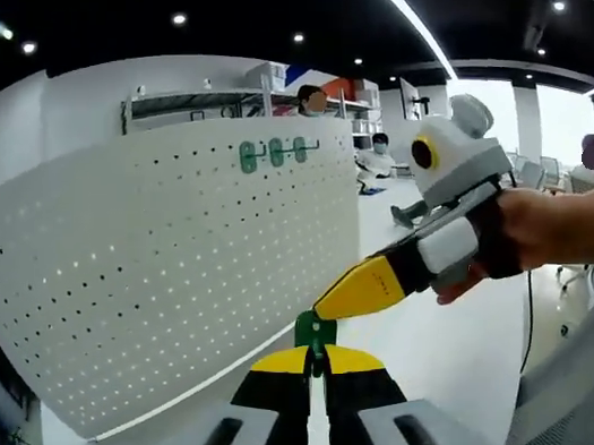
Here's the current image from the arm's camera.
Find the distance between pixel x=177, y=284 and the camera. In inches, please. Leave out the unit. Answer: 10.6
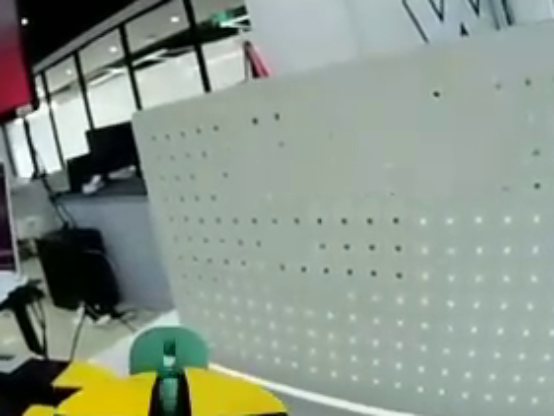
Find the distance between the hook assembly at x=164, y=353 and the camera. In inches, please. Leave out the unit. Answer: 4.9
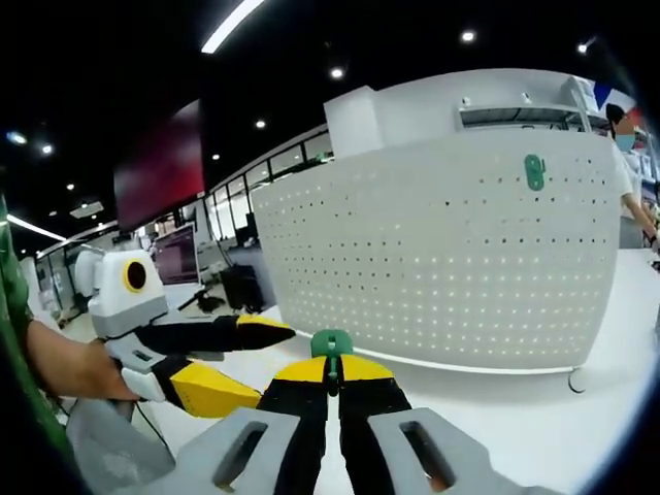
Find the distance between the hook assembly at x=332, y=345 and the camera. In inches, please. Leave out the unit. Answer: 4.9
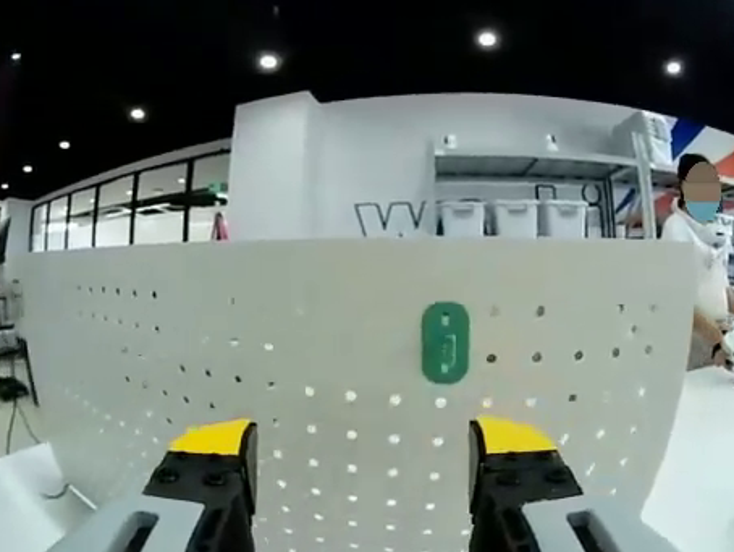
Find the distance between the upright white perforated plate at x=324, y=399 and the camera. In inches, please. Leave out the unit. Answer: 7.6
